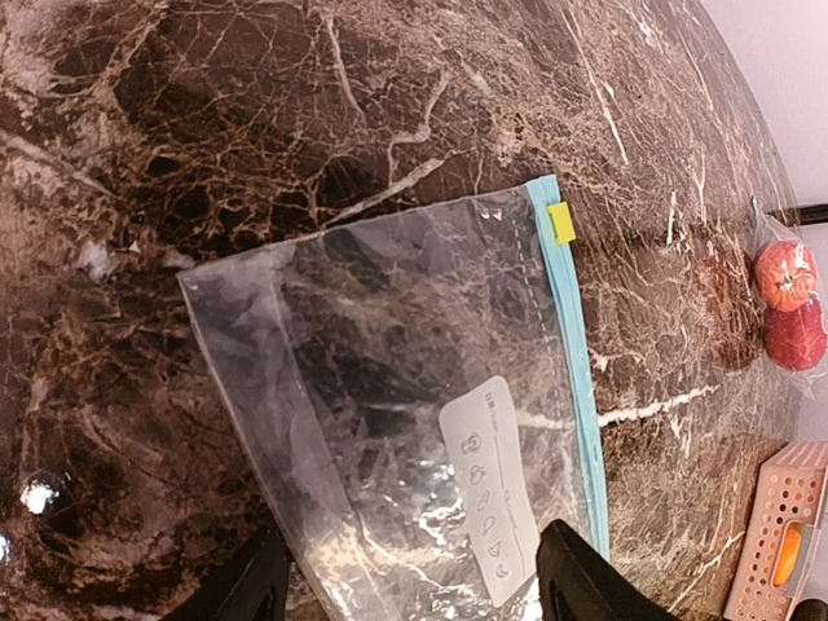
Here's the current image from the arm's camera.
### The teal zipper strip seen at column 545, row 193 closer than 29 centimetres to the fingertips? Answer yes or no.
yes

